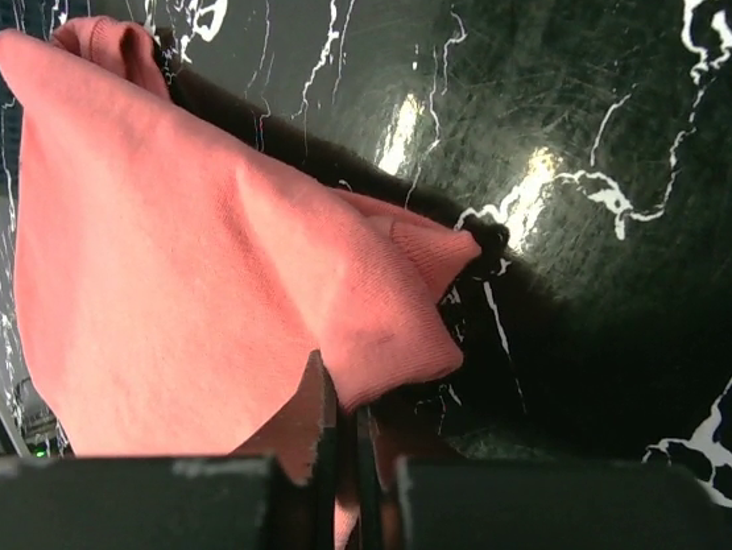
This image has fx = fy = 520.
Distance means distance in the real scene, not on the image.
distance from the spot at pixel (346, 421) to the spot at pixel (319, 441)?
Best guess: 0.5 in.

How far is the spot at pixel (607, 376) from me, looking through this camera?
I'd estimate 4.2 in.

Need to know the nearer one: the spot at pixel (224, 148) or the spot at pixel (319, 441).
The spot at pixel (319, 441) is closer.

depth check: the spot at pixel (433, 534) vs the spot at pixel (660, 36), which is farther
The spot at pixel (660, 36) is farther.

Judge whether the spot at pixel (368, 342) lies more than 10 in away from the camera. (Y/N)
N

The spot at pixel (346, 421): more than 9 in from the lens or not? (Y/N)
N

